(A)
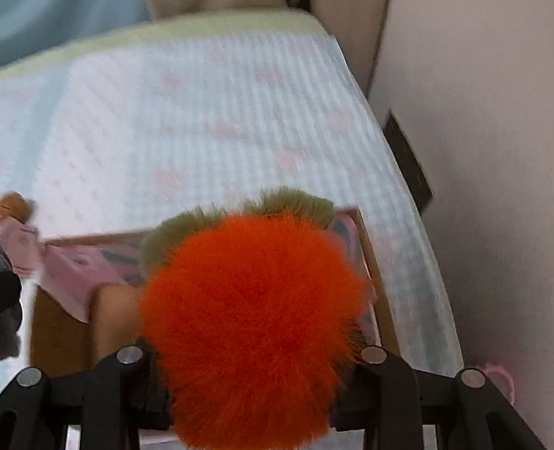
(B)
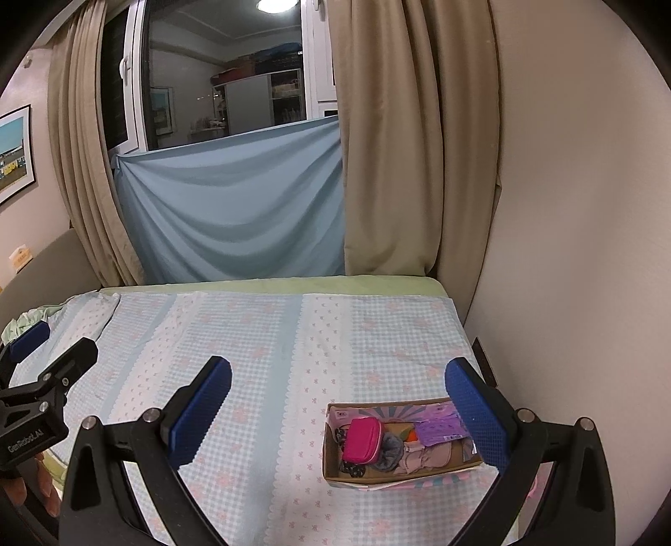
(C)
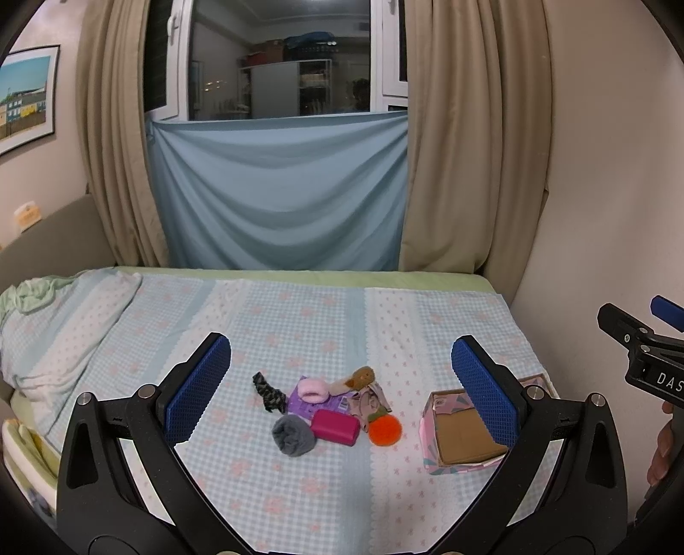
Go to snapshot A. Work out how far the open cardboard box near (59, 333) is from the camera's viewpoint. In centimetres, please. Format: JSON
{"result_cm": 27.4}
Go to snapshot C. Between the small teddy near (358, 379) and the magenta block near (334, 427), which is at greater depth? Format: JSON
{"result": "small teddy"}
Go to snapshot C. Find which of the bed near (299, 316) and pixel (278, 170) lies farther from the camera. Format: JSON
{"result": "pixel (278, 170)"}
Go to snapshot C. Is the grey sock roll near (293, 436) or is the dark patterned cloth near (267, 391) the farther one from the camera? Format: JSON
{"result": "dark patterned cloth"}
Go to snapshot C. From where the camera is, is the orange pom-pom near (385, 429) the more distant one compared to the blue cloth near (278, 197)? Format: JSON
{"result": false}
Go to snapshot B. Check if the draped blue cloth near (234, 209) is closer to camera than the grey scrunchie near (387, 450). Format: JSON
{"result": false}
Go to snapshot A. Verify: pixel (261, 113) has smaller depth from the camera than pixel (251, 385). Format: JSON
{"result": false}
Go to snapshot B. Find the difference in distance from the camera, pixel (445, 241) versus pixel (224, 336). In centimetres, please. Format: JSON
{"result_cm": 13.3}
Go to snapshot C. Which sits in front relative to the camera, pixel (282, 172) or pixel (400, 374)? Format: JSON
{"result": "pixel (400, 374)"}
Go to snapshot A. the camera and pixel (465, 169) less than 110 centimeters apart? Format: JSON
{"result": true}
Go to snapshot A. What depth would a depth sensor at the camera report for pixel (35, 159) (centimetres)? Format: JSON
{"result_cm": 45.4}
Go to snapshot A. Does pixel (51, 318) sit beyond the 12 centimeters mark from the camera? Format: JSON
{"result": true}
